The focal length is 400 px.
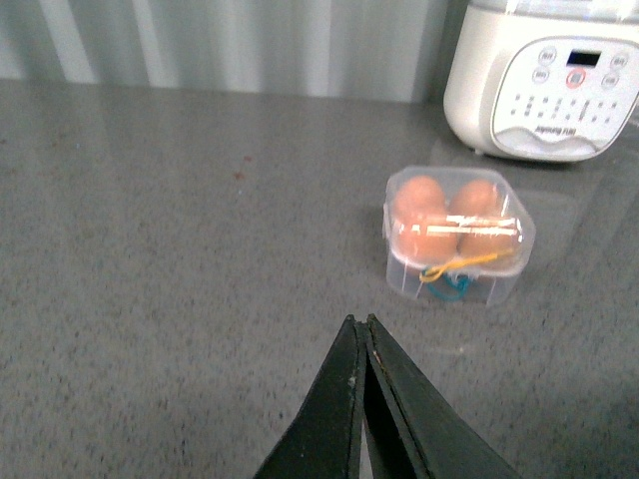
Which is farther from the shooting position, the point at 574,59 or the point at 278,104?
the point at 278,104

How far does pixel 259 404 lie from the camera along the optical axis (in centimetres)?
22.0

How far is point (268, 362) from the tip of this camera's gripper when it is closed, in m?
0.155

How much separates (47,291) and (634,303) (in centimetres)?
43.8

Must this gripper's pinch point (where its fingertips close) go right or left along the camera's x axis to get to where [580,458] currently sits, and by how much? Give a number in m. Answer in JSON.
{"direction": "right", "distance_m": 0.127}

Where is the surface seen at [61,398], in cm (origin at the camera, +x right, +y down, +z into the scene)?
(-14.1, 8.4, 21.7)

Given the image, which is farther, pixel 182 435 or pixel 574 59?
pixel 574 59

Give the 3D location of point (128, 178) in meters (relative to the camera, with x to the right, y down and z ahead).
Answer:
(-0.207, -0.073, 0.431)

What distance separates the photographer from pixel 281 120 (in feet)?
2.038

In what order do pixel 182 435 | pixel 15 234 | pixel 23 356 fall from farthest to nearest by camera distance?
pixel 15 234, pixel 23 356, pixel 182 435

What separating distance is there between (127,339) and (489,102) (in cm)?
45.0

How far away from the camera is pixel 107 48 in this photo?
2.258 ft

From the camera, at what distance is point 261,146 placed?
1.727 feet

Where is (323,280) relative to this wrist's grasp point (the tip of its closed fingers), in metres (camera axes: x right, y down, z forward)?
(-0.005, 0.006, 0.206)

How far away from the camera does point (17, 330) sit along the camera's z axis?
0.832 ft

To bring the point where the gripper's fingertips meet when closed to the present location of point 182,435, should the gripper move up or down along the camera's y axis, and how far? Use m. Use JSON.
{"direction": "down", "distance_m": 0.076}

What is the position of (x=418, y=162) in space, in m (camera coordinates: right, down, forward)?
(0.127, -0.106, 0.507)

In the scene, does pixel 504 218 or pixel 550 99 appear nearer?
pixel 504 218

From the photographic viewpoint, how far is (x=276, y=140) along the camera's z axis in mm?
547

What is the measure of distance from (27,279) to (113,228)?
80mm

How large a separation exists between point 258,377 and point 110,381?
3.31 inches

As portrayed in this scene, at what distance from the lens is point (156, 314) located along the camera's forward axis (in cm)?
27.0

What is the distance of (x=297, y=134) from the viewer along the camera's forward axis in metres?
0.571

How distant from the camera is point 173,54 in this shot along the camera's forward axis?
692 mm

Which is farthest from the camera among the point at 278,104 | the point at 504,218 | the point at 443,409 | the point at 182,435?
the point at 278,104

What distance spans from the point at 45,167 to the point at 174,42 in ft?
1.175

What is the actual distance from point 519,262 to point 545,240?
0.119m
